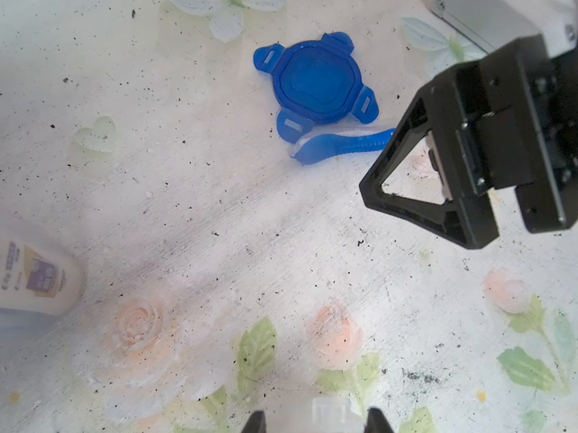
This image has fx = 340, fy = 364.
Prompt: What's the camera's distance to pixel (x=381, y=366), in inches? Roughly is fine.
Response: approx. 10 in

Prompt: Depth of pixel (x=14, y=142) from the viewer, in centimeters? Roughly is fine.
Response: approx. 31 cm

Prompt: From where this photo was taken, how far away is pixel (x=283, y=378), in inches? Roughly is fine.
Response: approx. 10 in

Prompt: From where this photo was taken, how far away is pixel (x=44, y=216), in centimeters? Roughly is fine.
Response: approx. 29 cm

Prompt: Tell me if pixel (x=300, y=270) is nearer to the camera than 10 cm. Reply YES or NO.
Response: NO

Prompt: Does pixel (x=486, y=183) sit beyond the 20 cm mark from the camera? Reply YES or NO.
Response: NO

